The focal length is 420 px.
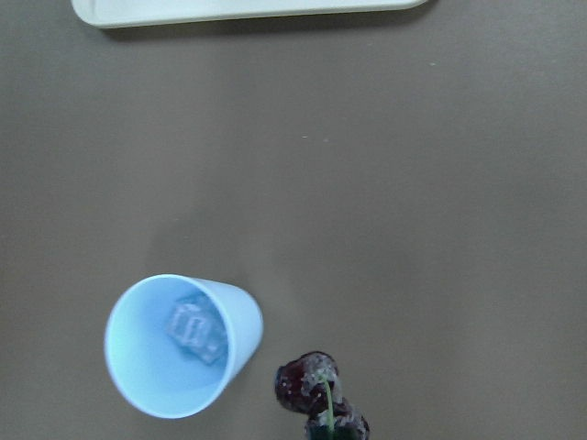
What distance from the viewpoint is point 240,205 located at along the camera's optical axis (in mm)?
316

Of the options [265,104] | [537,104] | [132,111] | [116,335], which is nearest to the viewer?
[116,335]

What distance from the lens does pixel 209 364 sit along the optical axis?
29.1cm

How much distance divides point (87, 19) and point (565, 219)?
391mm

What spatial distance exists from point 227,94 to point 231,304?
6.49 inches

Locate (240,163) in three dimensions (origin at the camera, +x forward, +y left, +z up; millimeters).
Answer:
(319, 41, 41)

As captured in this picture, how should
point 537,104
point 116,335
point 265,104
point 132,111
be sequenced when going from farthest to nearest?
1. point 132,111
2. point 265,104
3. point 537,104
4. point 116,335

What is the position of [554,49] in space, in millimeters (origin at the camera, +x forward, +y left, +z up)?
(271, -167, 108)

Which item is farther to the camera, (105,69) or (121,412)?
(105,69)

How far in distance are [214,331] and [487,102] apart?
240 mm

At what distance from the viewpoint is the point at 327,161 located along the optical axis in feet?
0.991

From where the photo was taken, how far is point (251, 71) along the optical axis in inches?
12.70

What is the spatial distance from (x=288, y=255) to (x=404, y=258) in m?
0.080

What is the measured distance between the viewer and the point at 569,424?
0.251 m

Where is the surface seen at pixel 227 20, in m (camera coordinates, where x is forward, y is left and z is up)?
(0.332, 0.053, 0.155)

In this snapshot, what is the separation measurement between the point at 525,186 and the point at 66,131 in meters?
0.357

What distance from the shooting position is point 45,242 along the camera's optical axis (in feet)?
1.170

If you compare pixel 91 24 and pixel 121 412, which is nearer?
pixel 121 412

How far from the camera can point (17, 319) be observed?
1.171 feet

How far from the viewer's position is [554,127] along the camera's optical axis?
267 mm

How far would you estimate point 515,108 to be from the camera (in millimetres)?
274

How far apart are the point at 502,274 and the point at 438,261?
39mm

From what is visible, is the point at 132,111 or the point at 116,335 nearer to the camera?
the point at 116,335
